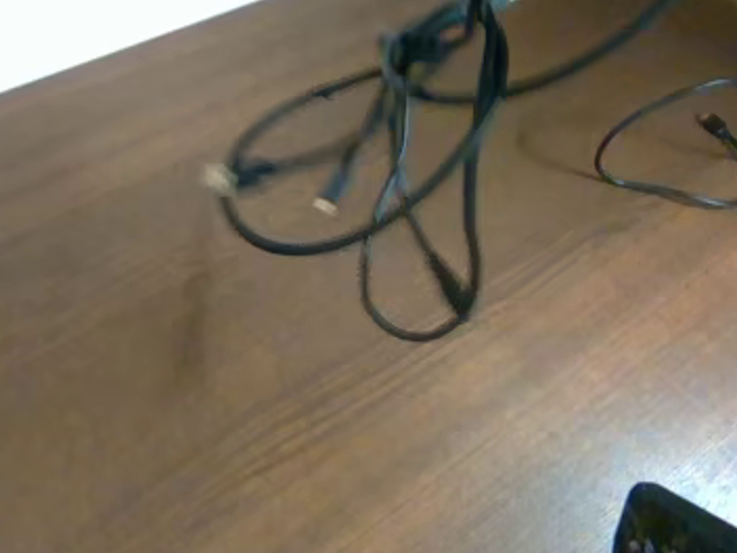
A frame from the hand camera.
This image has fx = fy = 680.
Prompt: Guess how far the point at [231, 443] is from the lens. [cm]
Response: 47.6 centimeters

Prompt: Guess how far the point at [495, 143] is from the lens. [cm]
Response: 68.9 centimeters

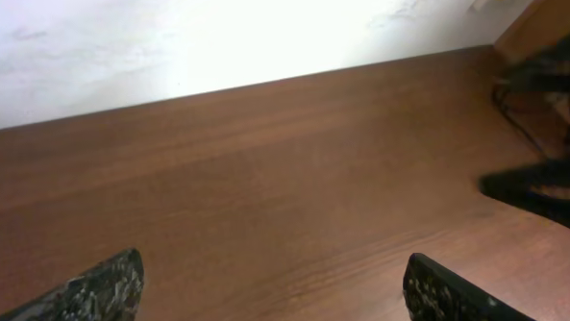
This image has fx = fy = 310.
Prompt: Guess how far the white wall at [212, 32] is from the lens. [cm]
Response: 51.6 centimeters

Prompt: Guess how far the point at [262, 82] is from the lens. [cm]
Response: 67.9 centimeters

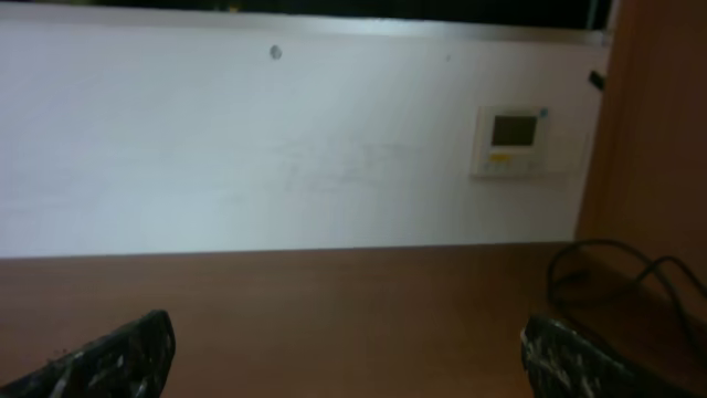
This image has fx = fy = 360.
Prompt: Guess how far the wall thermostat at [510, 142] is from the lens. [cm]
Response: 64.3 centimeters

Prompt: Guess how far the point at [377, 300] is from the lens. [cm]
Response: 52.1 centimeters

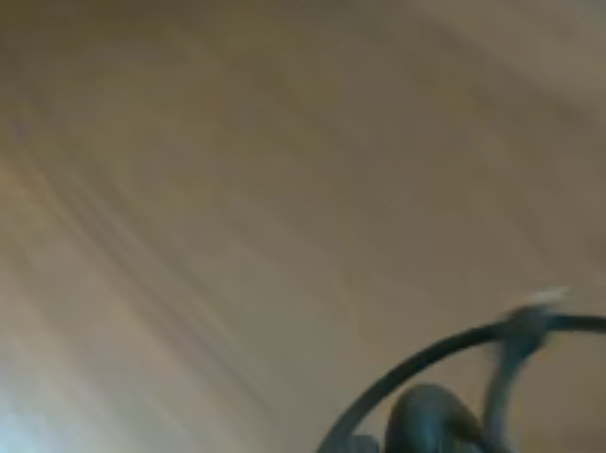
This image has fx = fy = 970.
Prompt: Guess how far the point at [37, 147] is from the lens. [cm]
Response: 72.6 centimeters

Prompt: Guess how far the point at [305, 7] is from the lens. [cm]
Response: 69.8 centimeters

